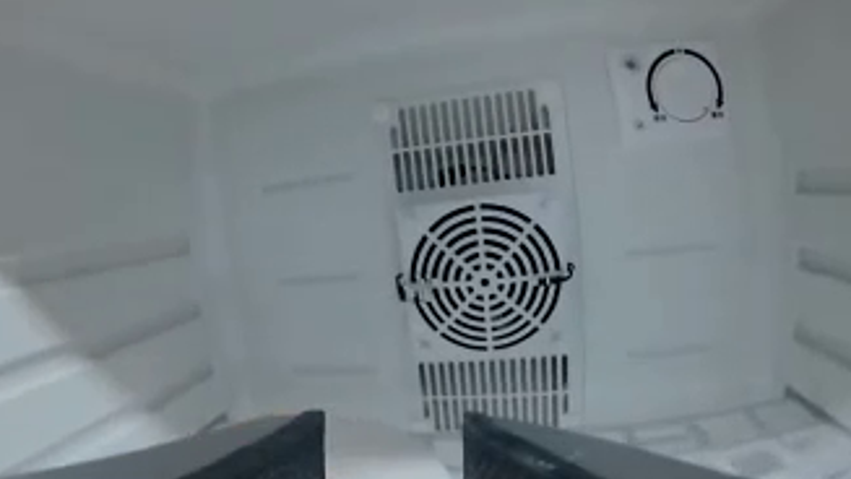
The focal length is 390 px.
### For a two-finger grasp, how wide is the round fan grille? Measure in mm. Just the number.
84

### Is the round fan grille or is the smooth white liner the farther one from the camera?
round fan grille

